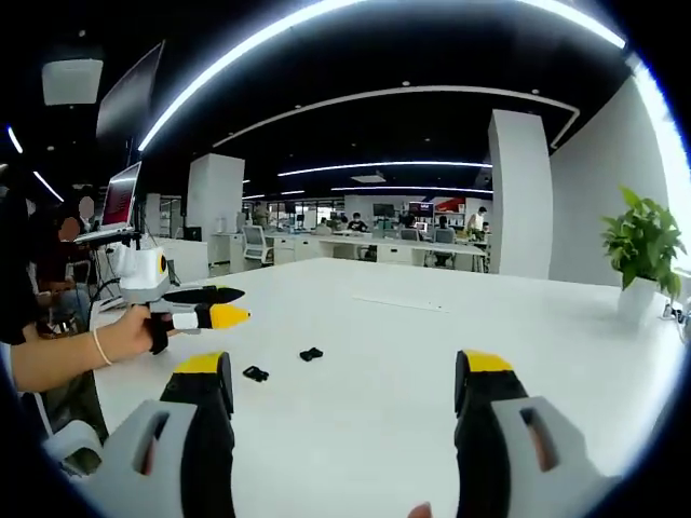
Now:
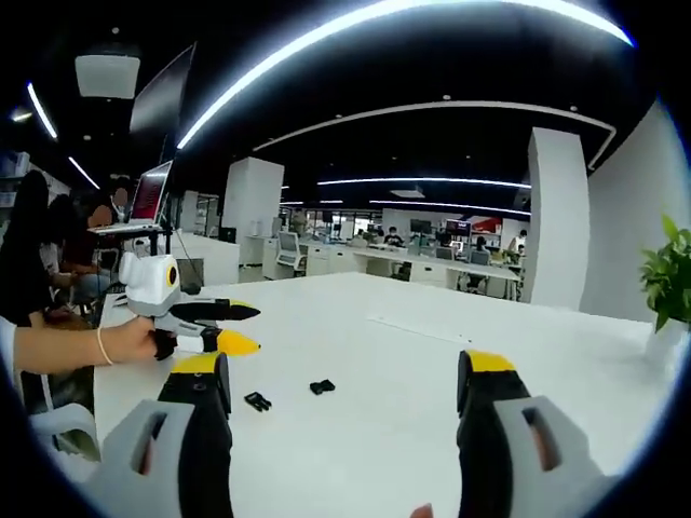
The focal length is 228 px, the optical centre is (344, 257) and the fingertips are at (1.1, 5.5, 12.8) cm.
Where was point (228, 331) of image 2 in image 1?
[219, 305]
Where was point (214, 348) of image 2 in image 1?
[208, 322]
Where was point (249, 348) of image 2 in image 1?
[240, 316]
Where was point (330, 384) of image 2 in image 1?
[318, 351]
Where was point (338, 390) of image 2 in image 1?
[326, 357]
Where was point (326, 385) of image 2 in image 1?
[314, 352]
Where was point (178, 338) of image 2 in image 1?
[173, 317]
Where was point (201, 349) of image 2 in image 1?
[195, 324]
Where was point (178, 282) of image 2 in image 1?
[169, 273]
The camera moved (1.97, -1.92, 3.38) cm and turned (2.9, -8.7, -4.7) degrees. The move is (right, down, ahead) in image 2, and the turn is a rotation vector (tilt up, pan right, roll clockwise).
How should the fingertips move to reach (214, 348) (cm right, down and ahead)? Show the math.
In image 1: (208, 322)
Lens distortion: too large to triangulate
Depth by eye ≈ 21.7 cm
Right of the camera ≈ -15.1 cm
Down from the camera ≈ 10.5 cm
Offset = (right, down, depth) - fingertips = (-15.1, 10.5, 21.7) - (1.1, 5.5, 12.8) = (-16.2, 5.0, 8.9) cm
Between the fingers? no
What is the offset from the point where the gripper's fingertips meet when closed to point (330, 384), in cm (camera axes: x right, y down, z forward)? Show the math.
In image 1: (318, 351)
Lens distortion: too large to triangulate
Depth by eye ≈ 27.0 cm
Right of the camera ≈ -1.9 cm
Down from the camera ≈ 17.1 cm
Offset = (right, down, depth) - fingertips = (-1.9, 17.1, 27.0) - (1.1, 5.5, 12.8) = (-3.0, 11.6, 14.2) cm
Between the fingers? no
